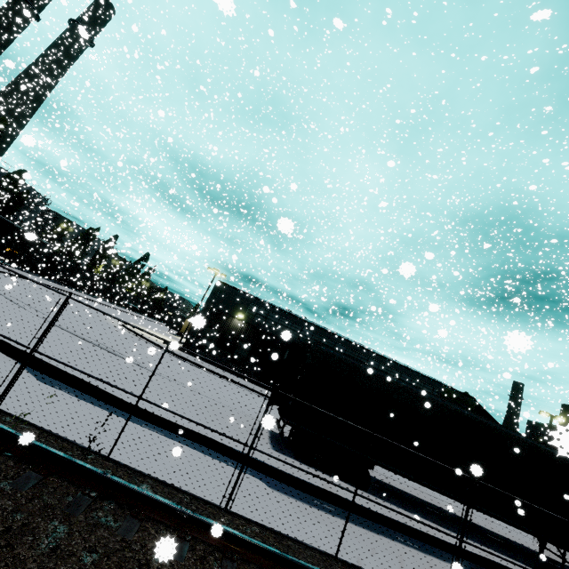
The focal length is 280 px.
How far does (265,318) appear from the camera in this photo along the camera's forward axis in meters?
29.8

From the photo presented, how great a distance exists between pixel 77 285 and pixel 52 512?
60.0 metres

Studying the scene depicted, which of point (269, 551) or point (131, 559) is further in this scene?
point (269, 551)

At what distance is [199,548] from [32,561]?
5.71 ft

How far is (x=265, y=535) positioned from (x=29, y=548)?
318 cm

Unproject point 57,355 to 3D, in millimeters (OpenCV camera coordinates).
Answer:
(-6880, 2141, 8617)

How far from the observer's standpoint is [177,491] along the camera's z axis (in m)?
4.68

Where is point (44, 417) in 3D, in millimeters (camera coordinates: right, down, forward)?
(-4375, 2418, 5176)

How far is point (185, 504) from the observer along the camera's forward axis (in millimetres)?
4316

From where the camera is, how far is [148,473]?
4.90 m

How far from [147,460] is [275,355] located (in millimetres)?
3168

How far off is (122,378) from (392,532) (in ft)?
30.7

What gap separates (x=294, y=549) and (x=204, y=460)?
2.74 m

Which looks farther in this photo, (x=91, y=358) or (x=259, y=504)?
(x=91, y=358)

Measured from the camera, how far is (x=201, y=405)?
411 inches

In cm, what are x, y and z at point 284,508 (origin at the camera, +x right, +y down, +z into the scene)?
(-1, 461, 586)

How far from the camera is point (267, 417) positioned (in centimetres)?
327

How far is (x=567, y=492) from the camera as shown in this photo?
965 cm

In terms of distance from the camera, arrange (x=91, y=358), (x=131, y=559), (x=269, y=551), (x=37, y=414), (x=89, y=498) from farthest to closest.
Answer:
(x=91, y=358) > (x=37, y=414) > (x=269, y=551) > (x=89, y=498) > (x=131, y=559)

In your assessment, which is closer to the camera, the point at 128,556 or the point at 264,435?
the point at 128,556

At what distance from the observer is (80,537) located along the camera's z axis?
2936mm

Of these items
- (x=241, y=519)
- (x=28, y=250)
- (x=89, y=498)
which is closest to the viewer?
(x=89, y=498)

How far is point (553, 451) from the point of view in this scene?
998 cm
